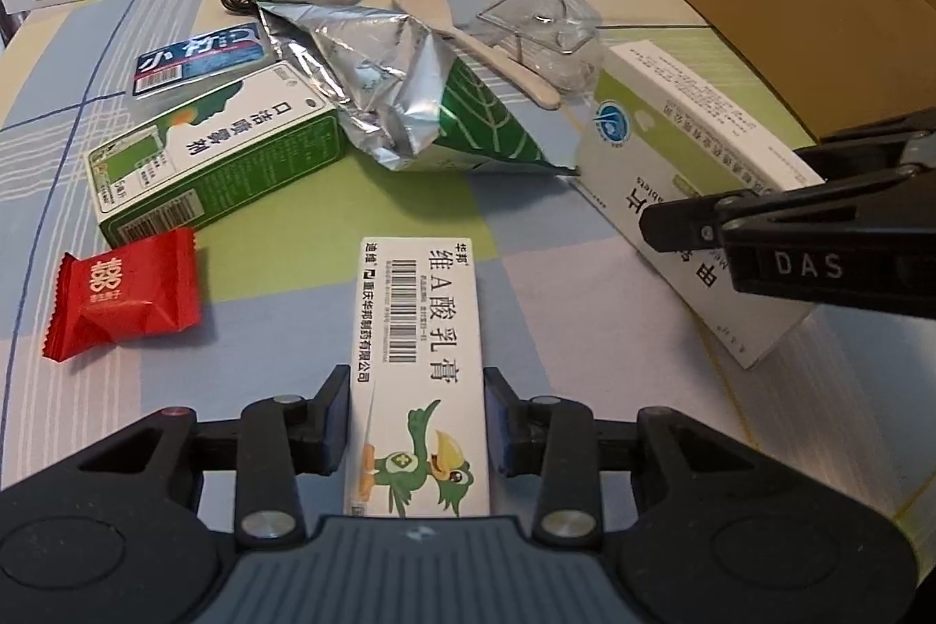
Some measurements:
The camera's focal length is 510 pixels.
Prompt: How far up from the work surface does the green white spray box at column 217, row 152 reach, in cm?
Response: ~3.0 centimetres

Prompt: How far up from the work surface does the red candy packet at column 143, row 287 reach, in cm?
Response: ~2.4 centimetres

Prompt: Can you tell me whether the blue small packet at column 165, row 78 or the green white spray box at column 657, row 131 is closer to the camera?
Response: The green white spray box

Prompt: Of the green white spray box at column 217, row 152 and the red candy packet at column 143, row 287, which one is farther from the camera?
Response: The green white spray box

